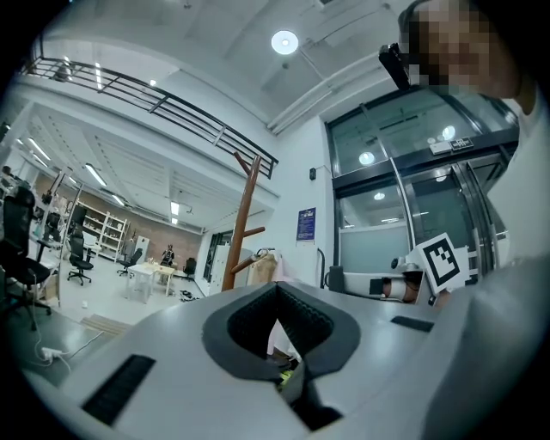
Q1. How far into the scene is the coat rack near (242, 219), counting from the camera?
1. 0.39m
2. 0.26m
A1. 1

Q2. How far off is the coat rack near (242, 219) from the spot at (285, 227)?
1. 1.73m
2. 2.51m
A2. 1

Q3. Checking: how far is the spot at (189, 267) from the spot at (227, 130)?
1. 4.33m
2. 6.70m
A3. 2

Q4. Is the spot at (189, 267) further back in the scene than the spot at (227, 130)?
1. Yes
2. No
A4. 1

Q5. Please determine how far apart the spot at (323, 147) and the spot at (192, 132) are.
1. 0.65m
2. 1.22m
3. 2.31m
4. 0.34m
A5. 3

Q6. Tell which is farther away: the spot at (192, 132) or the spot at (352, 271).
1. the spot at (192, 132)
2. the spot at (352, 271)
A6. 1

